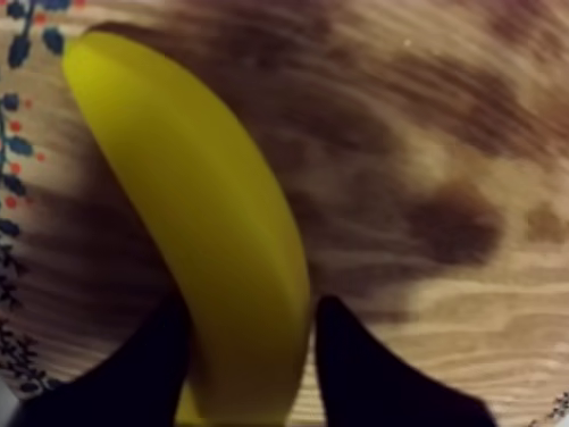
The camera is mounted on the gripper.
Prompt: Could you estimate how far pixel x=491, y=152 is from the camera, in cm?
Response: 12.4 cm

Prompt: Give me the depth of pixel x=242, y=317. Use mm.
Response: 96 mm

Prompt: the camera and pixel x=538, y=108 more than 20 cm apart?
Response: No

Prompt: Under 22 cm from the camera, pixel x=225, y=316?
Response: Yes

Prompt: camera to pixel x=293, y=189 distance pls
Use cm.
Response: 12.0 cm

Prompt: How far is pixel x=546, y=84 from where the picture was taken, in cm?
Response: 11.7 cm

